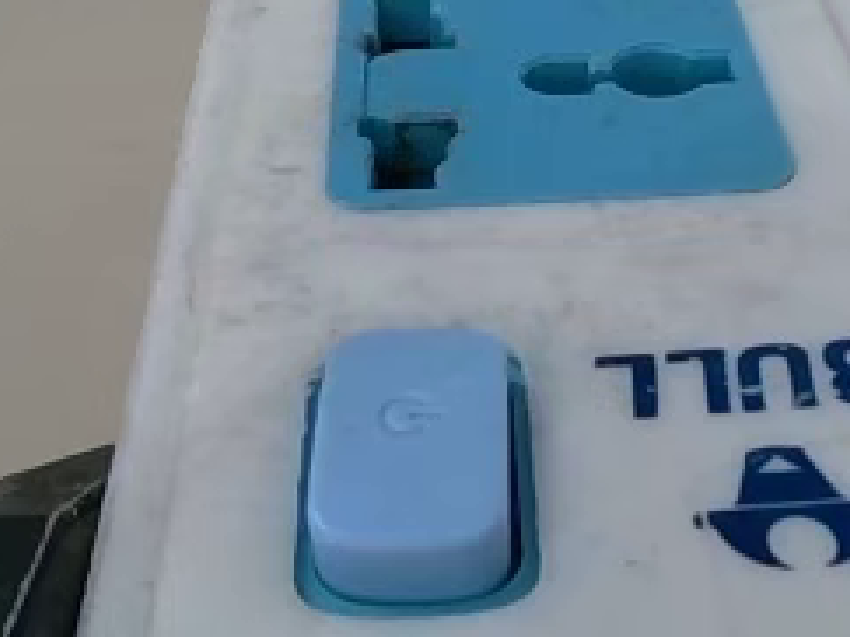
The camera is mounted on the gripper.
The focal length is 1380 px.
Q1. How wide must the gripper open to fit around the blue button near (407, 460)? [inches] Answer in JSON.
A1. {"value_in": 0.5}

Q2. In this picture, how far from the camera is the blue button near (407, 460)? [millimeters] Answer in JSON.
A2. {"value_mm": 72}

